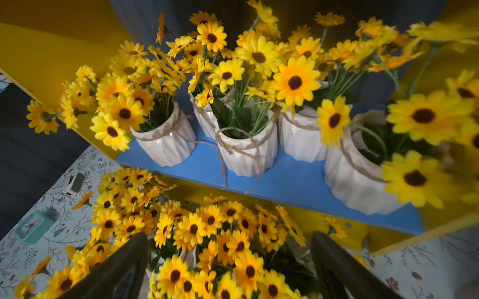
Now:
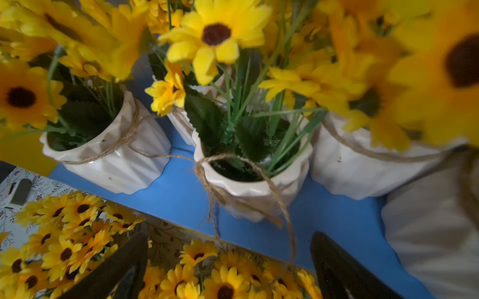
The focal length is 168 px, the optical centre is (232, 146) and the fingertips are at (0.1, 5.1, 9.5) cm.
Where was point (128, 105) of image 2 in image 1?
[176, 109]
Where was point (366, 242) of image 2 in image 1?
[314, 184]
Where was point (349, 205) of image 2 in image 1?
[307, 166]
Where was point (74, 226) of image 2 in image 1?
[137, 184]
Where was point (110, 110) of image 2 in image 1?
[166, 113]
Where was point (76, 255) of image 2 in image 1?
[141, 198]
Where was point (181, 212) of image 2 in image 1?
[204, 174]
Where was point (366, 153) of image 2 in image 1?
[302, 127]
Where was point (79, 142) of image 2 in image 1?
[150, 129]
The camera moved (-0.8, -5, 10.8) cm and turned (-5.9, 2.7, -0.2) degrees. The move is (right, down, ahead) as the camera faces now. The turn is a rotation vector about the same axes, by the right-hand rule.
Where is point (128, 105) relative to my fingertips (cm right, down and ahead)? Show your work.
Match in image 1: (176, 109)
Lens distortion: small
With the camera's turn undone = (176, 109) rotated by (5.9, -2.7, 0.2) degrees = (165, 89)
Disparity in x = 165 − 128 = 37 px
Pixels from centre = 165 − 232 = -67 px
Depth = (focal length × move right − pixels from centre × move ahead) / disparity = (168 × (-0.8) − (-67) × 10.8) / 37 = (-134.4 − (-723.6)) / 37 = 589.2 / 37 = 15.9 cm
Right of the camera ≈ -9.8 cm
Down from the camera ≈ -3.6 cm
From the fingertips = (right, down, depth) − fingertips = (-9.8, -3.6, 15.9) − (0.1, 5.1, 9.5) = (-9.9, -8.7, 6.4) cm
Is that point where the fingertips would close? no
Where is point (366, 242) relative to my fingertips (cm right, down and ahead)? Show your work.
Match in image 1: (314, 184)
Lens distortion: small
With the camera's turn undone = (314, 184) rotated by (5.9, -2.7, 0.2) degrees = (303, 166)
Disparity in y = 166 − 242 = -76 px
Pixels from centre = 166 − 146 = 20 px
Depth = (focal length × move down − pixels from centre × move ahead) / disparity = (168 × (-5) − 20 × 10.8) / (-76) = (-840 − 216) / (-76) = -1056 / (-76) = 13.9 cm
Right of the camera ≈ 11.2 cm
Down from the camera ≈ 7.4 cm
From the fingertips = (right, down, depth) − fingertips = (11.2, 7.4, 13.9) − (0.1, 5.1, 9.5) = (11.1, 2.3, 4.4) cm
Is that point where the fingertips would close? no
